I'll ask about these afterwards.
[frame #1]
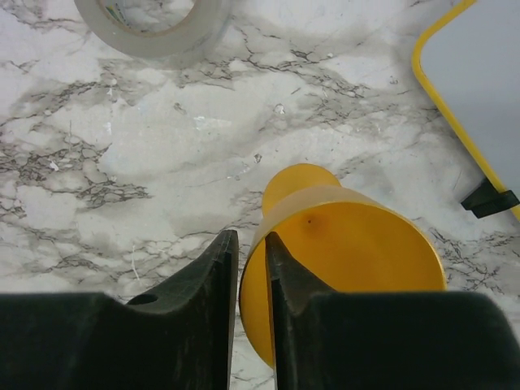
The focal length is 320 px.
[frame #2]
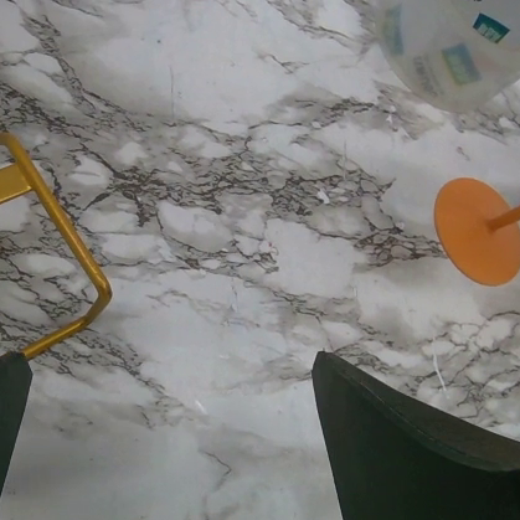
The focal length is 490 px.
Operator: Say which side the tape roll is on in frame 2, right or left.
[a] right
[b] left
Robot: a
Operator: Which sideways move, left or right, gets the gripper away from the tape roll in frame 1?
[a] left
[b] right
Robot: b
